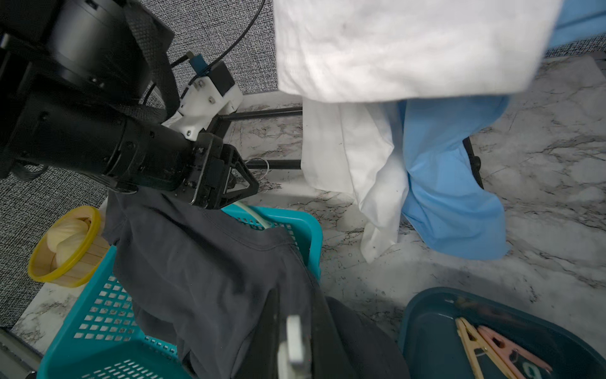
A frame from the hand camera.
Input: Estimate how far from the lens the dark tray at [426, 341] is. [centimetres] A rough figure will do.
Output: 26 cm
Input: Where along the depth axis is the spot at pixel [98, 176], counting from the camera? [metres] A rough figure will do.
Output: 0.16 m
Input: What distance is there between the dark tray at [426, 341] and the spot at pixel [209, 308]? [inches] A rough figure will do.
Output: 10 in
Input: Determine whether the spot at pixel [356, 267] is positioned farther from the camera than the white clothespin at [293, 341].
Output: yes
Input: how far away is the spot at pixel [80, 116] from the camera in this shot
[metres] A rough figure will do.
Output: 0.14 m
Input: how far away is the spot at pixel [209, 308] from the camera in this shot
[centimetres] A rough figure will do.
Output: 22 cm
